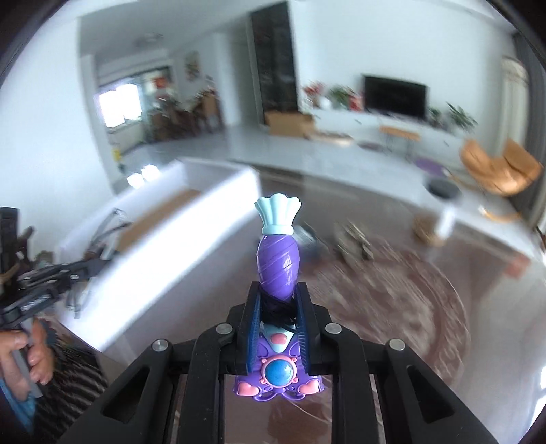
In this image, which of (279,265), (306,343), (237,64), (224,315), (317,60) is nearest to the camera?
(306,343)

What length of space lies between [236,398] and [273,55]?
384.4 cm

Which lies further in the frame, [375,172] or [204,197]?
[375,172]

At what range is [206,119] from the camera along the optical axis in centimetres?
375.7

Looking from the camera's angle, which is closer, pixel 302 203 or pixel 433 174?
pixel 302 203

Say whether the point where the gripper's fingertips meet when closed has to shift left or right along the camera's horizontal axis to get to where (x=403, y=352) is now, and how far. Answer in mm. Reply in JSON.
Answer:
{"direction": "right", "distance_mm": 45}

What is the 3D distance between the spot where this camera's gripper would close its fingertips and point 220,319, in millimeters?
201

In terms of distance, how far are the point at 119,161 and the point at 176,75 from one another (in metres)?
2.841

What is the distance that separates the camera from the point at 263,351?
9.7 cm

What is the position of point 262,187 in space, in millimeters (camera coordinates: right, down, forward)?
(-40, -129, 580)

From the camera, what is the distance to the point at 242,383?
0.303ft

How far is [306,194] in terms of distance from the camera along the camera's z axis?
531 millimetres

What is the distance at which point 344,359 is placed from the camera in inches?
2.30

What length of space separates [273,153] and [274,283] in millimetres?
2493

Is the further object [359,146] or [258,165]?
[359,146]

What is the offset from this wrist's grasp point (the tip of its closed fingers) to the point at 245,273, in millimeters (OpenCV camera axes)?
(-54, 32, 221)

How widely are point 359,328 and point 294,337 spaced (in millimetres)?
201

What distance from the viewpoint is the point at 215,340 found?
6.8cm

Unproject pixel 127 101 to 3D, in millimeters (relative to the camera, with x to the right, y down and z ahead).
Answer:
(-3521, -3092, 3214)

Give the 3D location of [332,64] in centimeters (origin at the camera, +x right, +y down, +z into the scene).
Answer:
(79.2, -242.0, 218.8)

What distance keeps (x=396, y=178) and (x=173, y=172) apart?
1.888 metres

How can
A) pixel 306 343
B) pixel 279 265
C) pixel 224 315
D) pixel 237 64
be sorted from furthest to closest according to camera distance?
1. pixel 237 64
2. pixel 224 315
3. pixel 279 265
4. pixel 306 343

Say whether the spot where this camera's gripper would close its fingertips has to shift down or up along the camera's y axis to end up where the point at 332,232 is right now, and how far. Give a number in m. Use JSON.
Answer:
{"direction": "up", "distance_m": 0.038}

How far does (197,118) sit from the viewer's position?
148.94 inches

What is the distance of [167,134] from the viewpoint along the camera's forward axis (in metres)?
4.088

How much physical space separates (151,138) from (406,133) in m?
5.277

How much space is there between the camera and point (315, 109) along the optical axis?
2.632m
